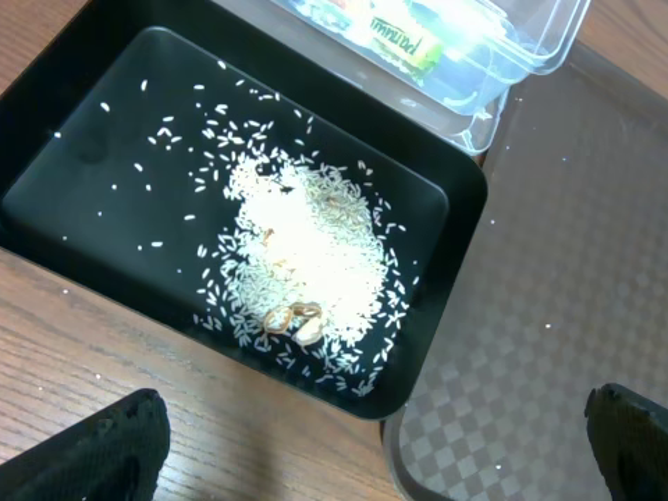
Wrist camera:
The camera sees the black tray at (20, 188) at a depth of 26 cm.
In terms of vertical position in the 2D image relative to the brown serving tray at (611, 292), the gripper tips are further down.
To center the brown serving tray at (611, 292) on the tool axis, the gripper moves 20 cm right and 12 cm down.
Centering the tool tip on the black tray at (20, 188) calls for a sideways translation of 21 cm left.
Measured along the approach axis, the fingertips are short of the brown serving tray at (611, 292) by 25 cm.
